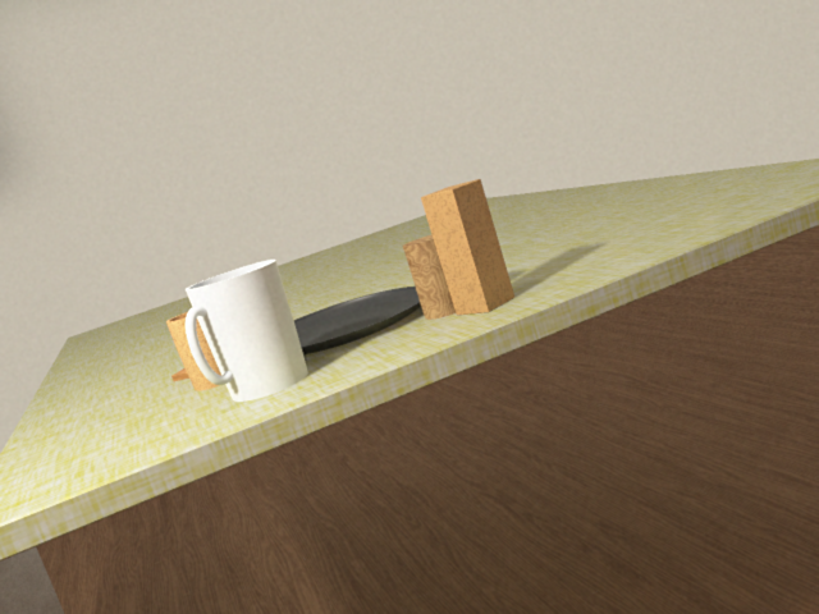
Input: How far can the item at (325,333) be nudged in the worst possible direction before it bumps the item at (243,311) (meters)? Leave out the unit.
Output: 0.028
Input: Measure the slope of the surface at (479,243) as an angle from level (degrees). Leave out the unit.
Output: 90
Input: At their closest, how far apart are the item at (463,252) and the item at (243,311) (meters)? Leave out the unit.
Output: 0.170
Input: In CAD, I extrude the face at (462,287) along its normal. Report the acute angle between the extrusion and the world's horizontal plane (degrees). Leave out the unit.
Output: 0
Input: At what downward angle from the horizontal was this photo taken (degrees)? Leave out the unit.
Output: 10
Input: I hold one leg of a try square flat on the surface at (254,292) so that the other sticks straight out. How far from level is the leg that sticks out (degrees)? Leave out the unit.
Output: 2
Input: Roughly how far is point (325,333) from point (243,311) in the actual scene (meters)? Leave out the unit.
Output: 0.237
